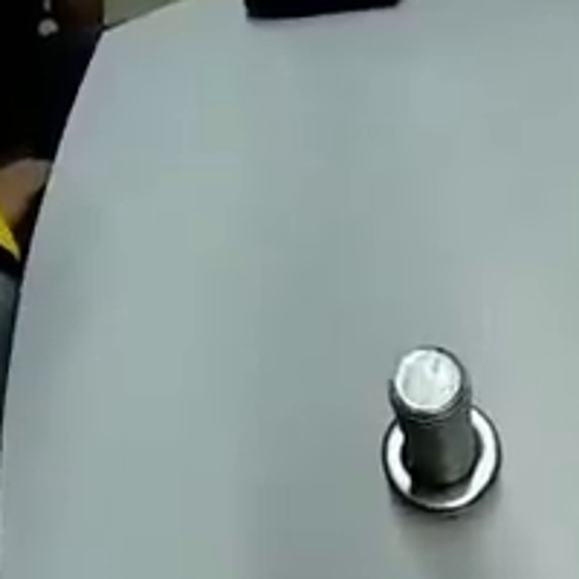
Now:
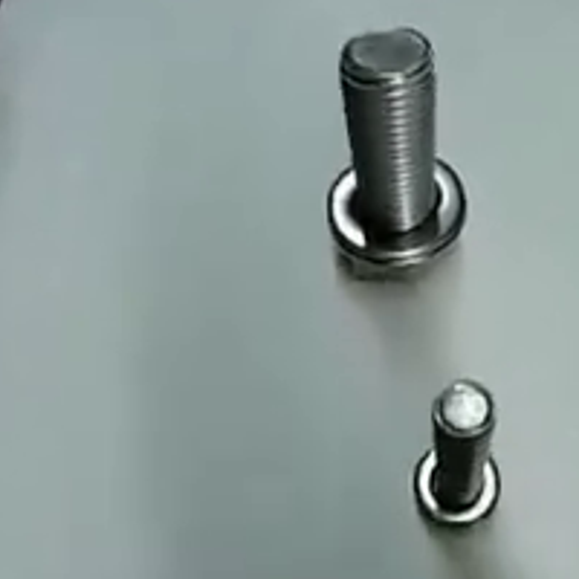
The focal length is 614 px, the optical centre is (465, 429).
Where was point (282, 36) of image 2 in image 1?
[344, 222]
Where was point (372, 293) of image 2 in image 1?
[417, 522]
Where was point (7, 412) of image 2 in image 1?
[102, 575]
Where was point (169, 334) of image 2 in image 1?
[245, 535]
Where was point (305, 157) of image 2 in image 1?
[363, 374]
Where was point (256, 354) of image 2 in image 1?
[319, 566]
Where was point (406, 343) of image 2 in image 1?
[444, 570]
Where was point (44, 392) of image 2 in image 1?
[136, 565]
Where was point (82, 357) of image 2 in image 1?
[169, 541]
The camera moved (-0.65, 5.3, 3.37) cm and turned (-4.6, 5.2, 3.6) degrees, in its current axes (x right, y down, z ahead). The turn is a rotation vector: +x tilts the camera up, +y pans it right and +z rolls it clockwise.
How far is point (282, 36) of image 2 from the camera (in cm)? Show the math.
Same point in image 1: (344, 222)
Lens distortion: too large to triangulate
Depth ≈ 19.8 cm
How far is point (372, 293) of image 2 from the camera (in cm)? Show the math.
Same point in image 1: (417, 522)
Lens distortion: small
Without the rotation = (417, 522) rotated by (4.6, -5.2, -3.6) degrees = (366, 477)
Shift in y = 477 − 293 = 184 px
Pixels from centre = 477 − 429 = 48 px
Depth = (focal length × move down − pixels from centre × move ahead) / shift = (614 × 5.3 − 48 × 3.37) / 184 = (3254.2 − 161.76) / 184 = 3092.44 / 184 = 16.8 cm
